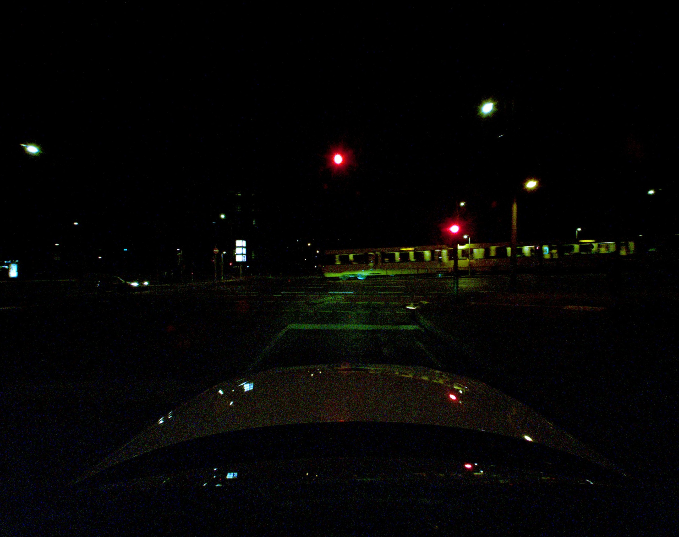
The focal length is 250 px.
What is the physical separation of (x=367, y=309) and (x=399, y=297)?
12.7ft

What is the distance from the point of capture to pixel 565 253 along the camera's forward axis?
2788 centimetres

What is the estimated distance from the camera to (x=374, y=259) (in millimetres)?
28211

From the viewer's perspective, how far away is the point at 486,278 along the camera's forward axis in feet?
74.4

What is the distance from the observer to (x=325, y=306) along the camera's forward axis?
9.99 metres

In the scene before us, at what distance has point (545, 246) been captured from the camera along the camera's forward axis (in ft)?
87.2

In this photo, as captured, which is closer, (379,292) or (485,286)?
(379,292)

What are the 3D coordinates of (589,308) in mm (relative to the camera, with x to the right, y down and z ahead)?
(7274, 1221, 7534)

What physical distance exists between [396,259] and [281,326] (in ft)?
74.2

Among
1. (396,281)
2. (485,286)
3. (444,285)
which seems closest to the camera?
(485,286)

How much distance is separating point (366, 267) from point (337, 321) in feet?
69.4

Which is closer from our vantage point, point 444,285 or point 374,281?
point 444,285

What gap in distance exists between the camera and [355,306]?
10104mm

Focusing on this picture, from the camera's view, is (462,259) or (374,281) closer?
(374,281)

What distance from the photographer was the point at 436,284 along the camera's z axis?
19261mm

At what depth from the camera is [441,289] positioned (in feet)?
53.5

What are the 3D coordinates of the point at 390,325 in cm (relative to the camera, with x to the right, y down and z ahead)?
(121, 152, 668)

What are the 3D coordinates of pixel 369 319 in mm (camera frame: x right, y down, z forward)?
(730, 1523, 7459)

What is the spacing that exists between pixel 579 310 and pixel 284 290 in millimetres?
14879

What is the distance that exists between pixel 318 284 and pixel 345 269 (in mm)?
6374

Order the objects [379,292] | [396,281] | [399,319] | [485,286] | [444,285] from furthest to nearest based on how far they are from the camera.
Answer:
[396,281], [444,285], [485,286], [379,292], [399,319]

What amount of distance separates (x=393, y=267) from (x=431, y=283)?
7616 mm

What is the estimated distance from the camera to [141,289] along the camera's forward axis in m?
22.7
